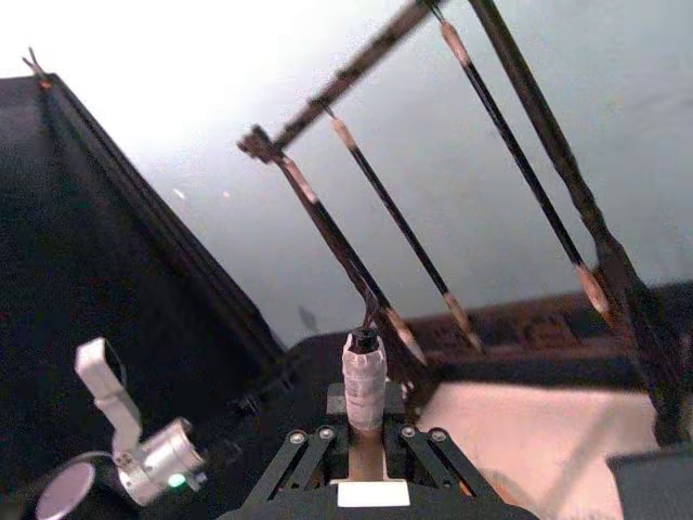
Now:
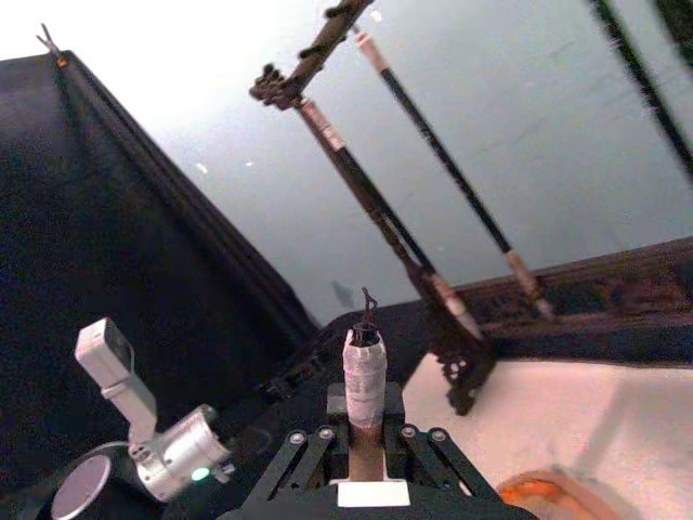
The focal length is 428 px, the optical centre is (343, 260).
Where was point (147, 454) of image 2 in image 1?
[129, 461]
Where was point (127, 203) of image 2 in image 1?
[103, 223]
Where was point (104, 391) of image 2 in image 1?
[98, 403]
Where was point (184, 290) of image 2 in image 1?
[155, 310]
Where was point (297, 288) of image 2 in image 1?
[264, 311]
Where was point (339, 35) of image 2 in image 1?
[317, 115]
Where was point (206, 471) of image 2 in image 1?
[182, 478]
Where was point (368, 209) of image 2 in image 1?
[336, 252]
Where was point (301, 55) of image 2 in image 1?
[287, 129]
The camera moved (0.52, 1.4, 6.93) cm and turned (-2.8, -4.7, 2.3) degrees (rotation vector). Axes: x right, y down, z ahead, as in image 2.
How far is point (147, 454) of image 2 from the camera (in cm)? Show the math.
In image 1: (129, 461)
Lens distortion: small
Corrected for the turn = (129, 461) rotated by (2.8, 4.7, -2.3) degrees = (182, 437)
Parallax in x = 182 − 147 = 35 px
Pixels from centre = 182 − 343 = -161 px
Depth = (focal length × move right − pixels from centre × move ahead) ÷ parallax = (428 × 0.52 − (-161) × 6.93) ÷ 35 = (222.56 − (-1115.73)) ÷ 35 = 1338.29 ÷ 35 = 38.2 cm
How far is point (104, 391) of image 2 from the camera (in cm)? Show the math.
In image 1: (98, 403)
Lens distortion: small
Corrected for the turn = (98, 403) rotated by (2.8, 4.7, -2.3) degrees = (151, 383)
Parallax in x = 151 − 104 = 47 px
Pixels from centre = 151 − 343 = -192 px
Depth = (focal length × move right − pixels from centre × move ahead) ÷ parallax = (428 × 0.52 − (-192) × 6.93) ÷ 47 = (222.56 − (-1330.56)) ÷ 47 = 1553.12 ÷ 47 = 33.0 cm
